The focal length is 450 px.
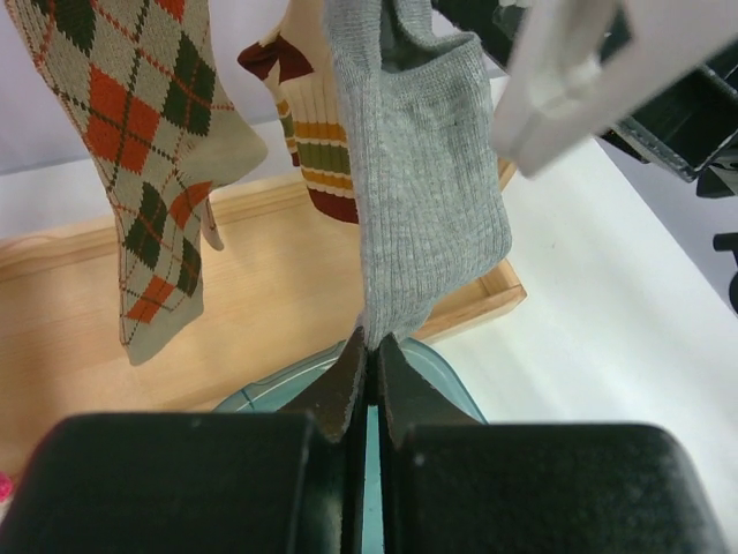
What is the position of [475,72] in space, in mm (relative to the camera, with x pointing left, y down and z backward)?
(-31, -64, -138)

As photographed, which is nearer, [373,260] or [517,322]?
[373,260]

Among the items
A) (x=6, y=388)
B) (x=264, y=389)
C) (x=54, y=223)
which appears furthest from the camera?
(x=54, y=223)

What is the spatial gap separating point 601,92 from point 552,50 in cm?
1.9

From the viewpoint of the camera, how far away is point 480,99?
14.2cm

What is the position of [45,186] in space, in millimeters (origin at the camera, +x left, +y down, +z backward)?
(385, -108, -521)

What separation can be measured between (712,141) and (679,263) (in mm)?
605

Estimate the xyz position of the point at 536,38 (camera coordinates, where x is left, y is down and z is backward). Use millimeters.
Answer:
(-43, -64, -120)

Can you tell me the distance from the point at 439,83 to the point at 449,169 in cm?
2.6

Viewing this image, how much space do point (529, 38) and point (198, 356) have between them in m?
0.43

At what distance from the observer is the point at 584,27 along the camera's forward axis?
122 millimetres

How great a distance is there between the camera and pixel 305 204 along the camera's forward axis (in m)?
0.56

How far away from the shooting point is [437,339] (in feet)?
1.66

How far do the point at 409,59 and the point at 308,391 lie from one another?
104mm

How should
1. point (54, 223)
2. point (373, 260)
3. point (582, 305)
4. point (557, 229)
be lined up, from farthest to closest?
point (557, 229), point (582, 305), point (54, 223), point (373, 260)

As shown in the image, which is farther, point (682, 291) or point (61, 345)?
point (682, 291)

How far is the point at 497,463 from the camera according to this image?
1.27 inches

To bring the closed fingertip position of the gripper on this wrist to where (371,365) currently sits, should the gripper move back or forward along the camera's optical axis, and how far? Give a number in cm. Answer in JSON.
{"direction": "back", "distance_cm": 3.2}

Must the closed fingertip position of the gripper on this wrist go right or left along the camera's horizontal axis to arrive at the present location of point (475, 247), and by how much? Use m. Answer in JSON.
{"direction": "right", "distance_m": 0.036}

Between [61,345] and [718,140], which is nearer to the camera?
[718,140]

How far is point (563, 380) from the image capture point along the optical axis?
0.53m

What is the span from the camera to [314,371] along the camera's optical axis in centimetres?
40.0

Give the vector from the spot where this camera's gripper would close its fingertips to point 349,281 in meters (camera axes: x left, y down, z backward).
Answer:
(0.028, -0.016, -0.380)

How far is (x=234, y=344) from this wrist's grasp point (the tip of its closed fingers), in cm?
35.8

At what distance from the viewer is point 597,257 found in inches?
24.30

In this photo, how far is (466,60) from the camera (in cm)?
13.7

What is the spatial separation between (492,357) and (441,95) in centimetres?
42.7
